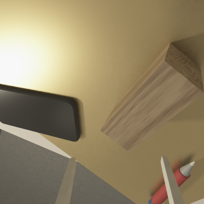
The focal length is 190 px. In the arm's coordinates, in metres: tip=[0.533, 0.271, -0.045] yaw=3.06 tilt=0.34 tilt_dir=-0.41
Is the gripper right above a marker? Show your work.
Marker: at (180, 179)
Going straight down, the gripper lands at: (131, 125)
Gap right in the picture ≈ 0.058 m
Gap up in the picture ≈ -0.103 m
Picture right, in the arm's axes = (cos(yaw), sin(yaw)) = (cos(3.06), sin(3.06)) = (-0.997, 0.082)
Picture up, in the arm's axes = (-sin(yaw), cos(yaw)) = (-0.082, -0.997)
Move = gap right · picture right + gap up · picture up = 0.058 · (-0.997, 0.082) + (-0.103) · (-0.082, -0.997) = (-0.049, 0.107) m
Goal = tip + move = (0.533, 0.271) + (-0.049, 0.107) = (0.484, 0.378) m
Distance to move = √((-0.049)² + 0.107²) = 0.118 m
Lined up (within 0.02 m)? 0.118 ≥ 0.02, so no
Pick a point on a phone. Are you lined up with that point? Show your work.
Phone: at (35, 112)
Going straight down, the gripper lands at: (131, 125)
Gap right in the picture ≈ -0.155 m
Gap up in the picture ≈ -0.044 m, ignoring height (the point only appears above the landing spot because of the viewpoint)
Picture right, in the arm's axes = (cos(yaw), sin(yaw)) = (cos(3.06), sin(3.06)) = (-0.997, 0.082)
Picture up, in the arm's axes = (-sin(yaw), cos(yaw)) = (-0.082, -0.997)
Move = gap right · picture right + gap up · picture up = -0.155 · (-0.997, 0.082) + (-0.044) · (-0.082, -0.997) = (0.158, 0.031) m
Goal = tip + move = (0.533, 0.271) + (0.158, 0.031) = (0.691, 0.302) m
Distance to move = √(0.158² + 0.031²) = 0.161 m
Lined up (within 0.02 m)? 0.161 ≥ 0.02, so no
